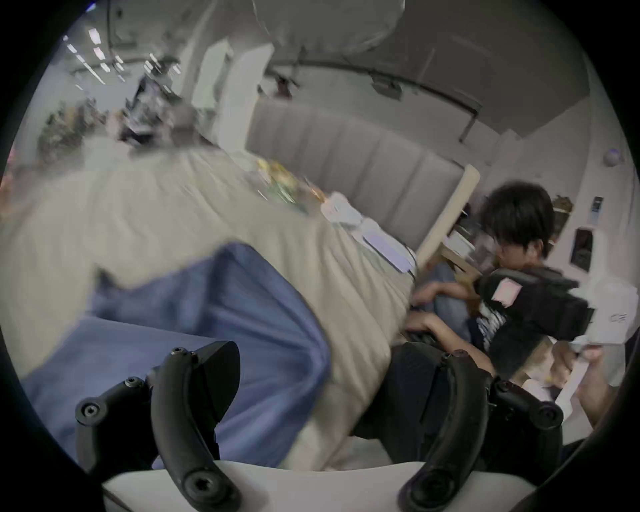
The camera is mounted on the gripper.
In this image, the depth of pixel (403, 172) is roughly 61.6 centimeters.
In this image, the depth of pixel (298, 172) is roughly 88.2 centimeters.
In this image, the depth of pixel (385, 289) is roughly 44.9 centimeters.
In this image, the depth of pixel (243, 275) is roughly 32.5 centimeters.
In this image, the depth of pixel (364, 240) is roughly 62.5 centimeters.
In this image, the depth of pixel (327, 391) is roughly 22.1 centimeters.
